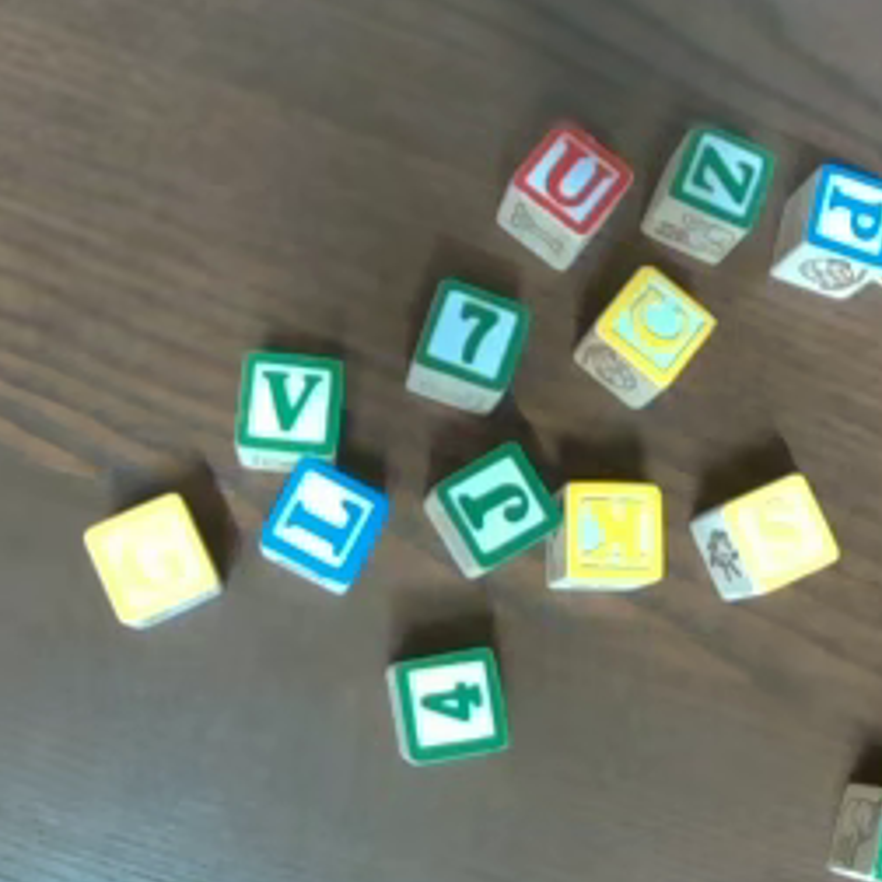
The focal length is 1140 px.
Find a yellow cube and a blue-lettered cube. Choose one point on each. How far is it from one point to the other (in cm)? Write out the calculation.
Yellow cube: pixel (145, 547), depth ≈ 33.1 cm
Blue-lettered cube: pixel (327, 519), depth ≈ 33.8 cm
Difference across the image ≈ 5.3 cm
Depth difference = 33.8 − 33.1 = 0.7 cm
Total distance = √(difference across the image² + depth difference²) = √(5.3² + 0.7²) = 5.3 cm
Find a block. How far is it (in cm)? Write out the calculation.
Position in the image: (761, 537)
Edges: (709, 565), (821, 514)
Span in pixels = √((821 − 709)² + (565 − 514)²) = 123 px
True span ≈ 3.8 cm
Depth = focal length × true span ÷ span in pixels = 1140 × 3.8 ÷ 123 = 35.2 cm
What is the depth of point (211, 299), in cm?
37.4
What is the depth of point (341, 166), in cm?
38.6
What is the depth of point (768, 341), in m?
0.395
